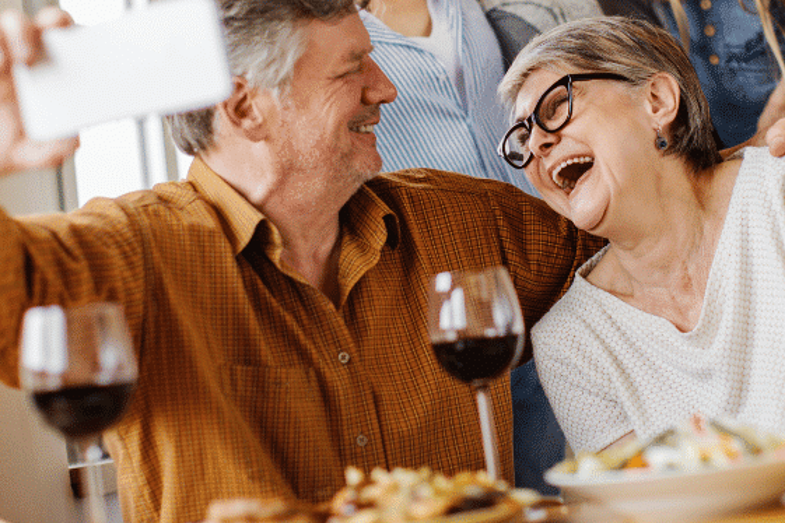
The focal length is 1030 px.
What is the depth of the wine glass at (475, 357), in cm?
100.5
